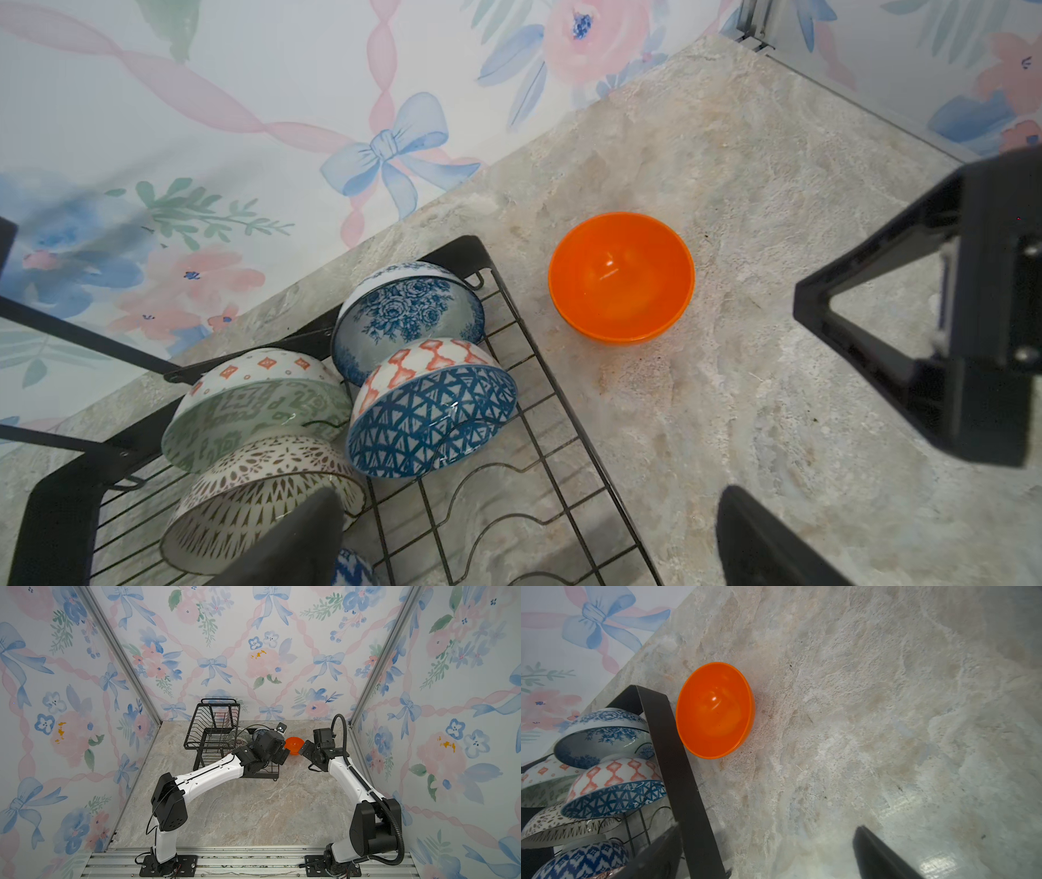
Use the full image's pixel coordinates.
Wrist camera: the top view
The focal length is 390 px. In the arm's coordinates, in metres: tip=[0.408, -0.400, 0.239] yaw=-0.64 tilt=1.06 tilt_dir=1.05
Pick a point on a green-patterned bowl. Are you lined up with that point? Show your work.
Green-patterned bowl: pixel (255, 415)
Spot straight below the gripper: (590, 540)
Gap right in the picture ≈ -0.218 m
Gap up in the picture ≈ 0.070 m
Picture right, in the arm's axes = (cos(yaw), sin(yaw)) = (cos(-0.64), sin(-0.64)) = (0.802, -0.597)
Picture up, in the arm's axes = (-sin(yaw), cos(yaw)) = (0.597, 0.802)
Move = gap right × picture right + gap up × picture up = -0.218 × (0.802, -0.597) + 0.070 × (0.597, 0.802) = (-0.133, 0.186) m
Target = tip + move = (0.408, -0.400) + (-0.133, 0.186) = (0.275, -0.214) m
Length of the move = √((-0.133)² + 0.186²) = 0.229 m
Lined up (within 0.02 m)? 0.229 ≥ 0.02, so no
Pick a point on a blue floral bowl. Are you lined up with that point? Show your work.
Blue floral bowl: pixel (407, 308)
Spot straight below the gripper: (590, 540)
Gap right in the picture ≈ -0.145 m
Gap up in the picture ≈ 0.169 m
Picture right, in the arm's axes = (cos(yaw), sin(yaw)) = (cos(-0.64), sin(-0.64)) = (0.802, -0.597)
Picture up, in the arm's axes = (-sin(yaw), cos(yaw)) = (0.597, 0.802)
Move = gap right × picture right + gap up × picture up = -0.145 × (0.802, -0.597) + 0.169 × (0.597, 0.802) = (-0.015, 0.222) m
Target = tip + move = (0.408, -0.400) + (-0.015, 0.222) = (0.393, -0.178) m
Length of the move = √((-0.015)² + 0.222²) = 0.223 m
Lined up (within 0.02 m)? 0.223 ≥ 0.02, so no
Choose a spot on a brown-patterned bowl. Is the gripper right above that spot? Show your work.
Brown-patterned bowl: pixel (249, 499)
Spot straight below the gripper: (590, 540)
Gap right in the picture ≈ -0.251 m
Gap up in the picture ≈ 0.027 m
Picture right, in the arm's axes = (cos(yaw), sin(yaw)) = (cos(-0.64), sin(-0.64)) = (0.802, -0.597)
Picture up, in the arm's axes = (-sin(yaw), cos(yaw)) = (0.597, 0.802)
Move = gap right × picture right + gap up × picture up = -0.251 × (0.802, -0.597) + 0.027 × (0.597, 0.802) = (-0.185, 0.172) m
Target = tip + move = (0.408, -0.400) + (-0.185, 0.172) = (0.223, -0.228) m
Length of the move = √((-0.185)² + 0.172²) = 0.253 m
Lined up (within 0.02 m)? 0.253 ≥ 0.02, so no
